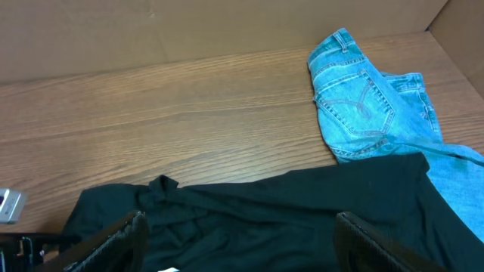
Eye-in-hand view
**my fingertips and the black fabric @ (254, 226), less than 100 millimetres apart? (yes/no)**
no

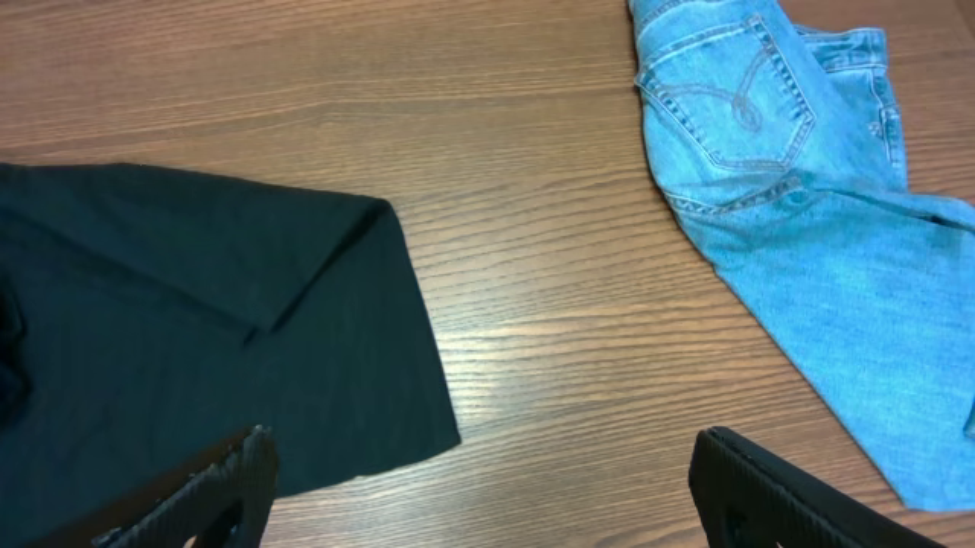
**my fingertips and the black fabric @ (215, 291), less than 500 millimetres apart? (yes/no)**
yes

